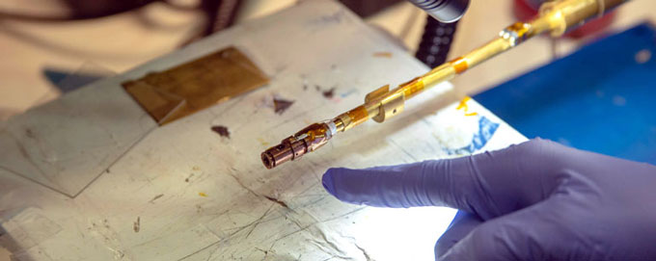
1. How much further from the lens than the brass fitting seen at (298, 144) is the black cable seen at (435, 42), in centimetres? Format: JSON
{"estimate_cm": 11.1}
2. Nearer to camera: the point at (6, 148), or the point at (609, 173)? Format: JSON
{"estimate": "point at (609, 173)"}
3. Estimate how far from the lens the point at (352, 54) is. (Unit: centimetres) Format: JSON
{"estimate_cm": 44.3}
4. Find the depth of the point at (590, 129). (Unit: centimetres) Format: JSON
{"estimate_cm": 48.5}
